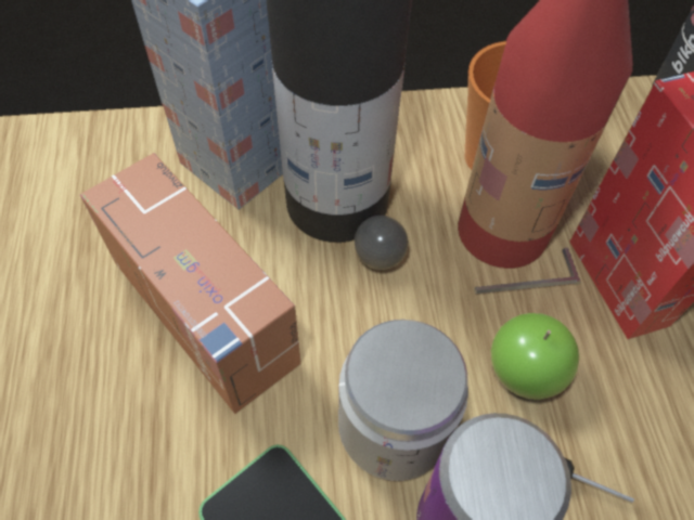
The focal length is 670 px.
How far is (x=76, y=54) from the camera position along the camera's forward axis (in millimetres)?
1592

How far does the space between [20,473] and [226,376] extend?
0.16 meters

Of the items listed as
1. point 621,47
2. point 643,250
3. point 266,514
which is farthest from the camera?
point 643,250

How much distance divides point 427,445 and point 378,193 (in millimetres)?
208

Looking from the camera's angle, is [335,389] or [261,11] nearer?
[261,11]

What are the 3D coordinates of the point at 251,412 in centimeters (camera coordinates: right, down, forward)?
(-6.8, 10.8, 47.6)

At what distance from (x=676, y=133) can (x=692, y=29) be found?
0.743ft

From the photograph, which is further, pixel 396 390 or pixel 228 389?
pixel 228 389

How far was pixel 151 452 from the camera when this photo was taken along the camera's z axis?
0.46 metres

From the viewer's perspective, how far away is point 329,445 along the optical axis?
464 millimetres

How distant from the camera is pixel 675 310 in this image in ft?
1.59

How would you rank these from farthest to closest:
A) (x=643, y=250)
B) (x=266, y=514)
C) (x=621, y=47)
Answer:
(x=643, y=250), (x=266, y=514), (x=621, y=47)

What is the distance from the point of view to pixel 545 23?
376 mm

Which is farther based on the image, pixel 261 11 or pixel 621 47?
pixel 261 11

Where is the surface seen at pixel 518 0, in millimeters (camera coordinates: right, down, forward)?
(442, -668, 1729)

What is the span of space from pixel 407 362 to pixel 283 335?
88 millimetres

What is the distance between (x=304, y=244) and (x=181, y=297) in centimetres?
15.3

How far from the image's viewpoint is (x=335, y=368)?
49.4cm

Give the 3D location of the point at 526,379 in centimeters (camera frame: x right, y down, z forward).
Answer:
(12.0, 8.0, 44.8)

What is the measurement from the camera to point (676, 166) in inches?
16.14

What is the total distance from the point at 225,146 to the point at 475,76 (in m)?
0.21

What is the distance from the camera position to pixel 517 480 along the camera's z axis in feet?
1.09

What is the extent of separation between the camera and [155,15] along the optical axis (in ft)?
1.45
